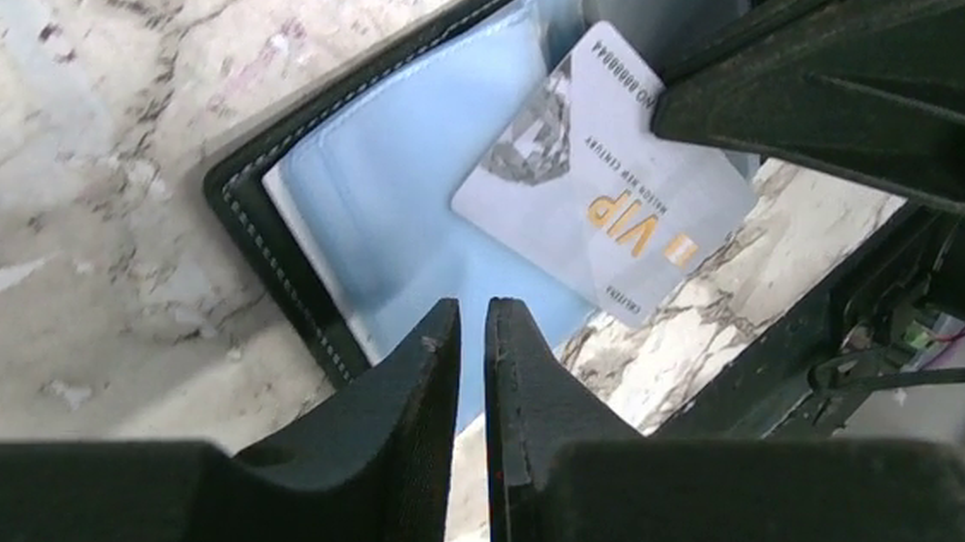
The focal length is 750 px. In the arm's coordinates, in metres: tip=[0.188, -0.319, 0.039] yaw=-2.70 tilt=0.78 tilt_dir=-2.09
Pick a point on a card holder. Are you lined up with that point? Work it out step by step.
Card holder: pixel (329, 192)
Going straight down, the gripper lands at: (411, 267)
Gap right in the picture ≈ -0.016 m
Gap up in the picture ≈ 0.022 m
Picture right, in the arm's axes = (cos(yaw), sin(yaw)) = (cos(-2.70), sin(-2.70)) = (-0.904, -0.427)
Picture up, in the arm's axes = (-sin(yaw), cos(yaw)) = (0.427, -0.904)
Move = gap right × picture right + gap up × picture up = -0.016 × (-0.904, -0.427) + 0.022 × (0.427, -0.904) = (0.024, -0.013) m
Goal = tip + move = (0.188, -0.319) + (0.024, -0.013) = (0.212, -0.332) m
Length of the move = √(0.024² + (-0.013)²) = 0.027 m
Lined up (within 0.02 m)? 0.027 ≥ 0.02, so no
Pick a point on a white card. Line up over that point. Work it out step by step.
White card: pixel (617, 203)
Going straight down, the gripper lands at: (411, 267)
Gap right in the picture ≈ 0.059 m
Gap up in the picture ≈ 0.001 m
Picture right, in the arm's axes = (cos(yaw), sin(yaw)) = (cos(-2.70), sin(-2.70)) = (-0.904, -0.427)
Picture up, in the arm's axes = (-sin(yaw), cos(yaw)) = (0.427, -0.904)
Move = gap right × picture right + gap up × picture up = 0.059 × (-0.904, -0.427) + 0.001 × (0.427, -0.904) = (-0.053, -0.026) m
Goal = tip + move = (0.188, -0.319) + (-0.053, -0.026) = (0.135, -0.345) m
Length of the move = √((-0.053)² + (-0.026)²) = 0.059 m
Lined up to begin with (within 0.02 m)? 0.059 ≥ 0.02, so no
